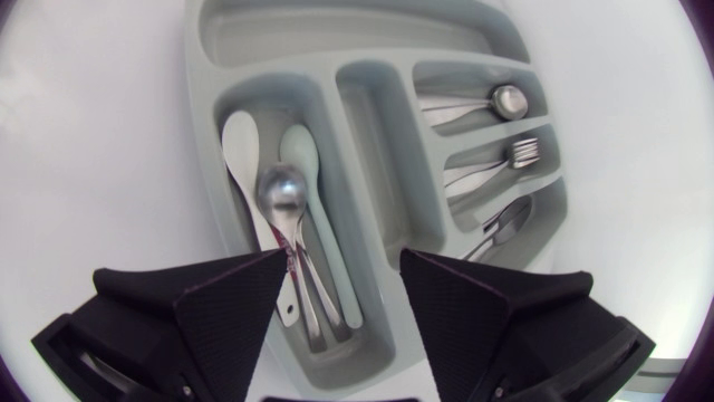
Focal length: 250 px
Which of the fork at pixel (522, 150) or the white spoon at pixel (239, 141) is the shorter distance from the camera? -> the white spoon
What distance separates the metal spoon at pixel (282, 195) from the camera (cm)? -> 13.5 cm
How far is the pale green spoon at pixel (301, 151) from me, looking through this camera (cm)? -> 14.1 cm
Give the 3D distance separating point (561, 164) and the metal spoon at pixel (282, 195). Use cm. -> 31.2 cm
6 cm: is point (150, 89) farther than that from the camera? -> yep
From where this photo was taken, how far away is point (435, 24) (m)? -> 0.225 m
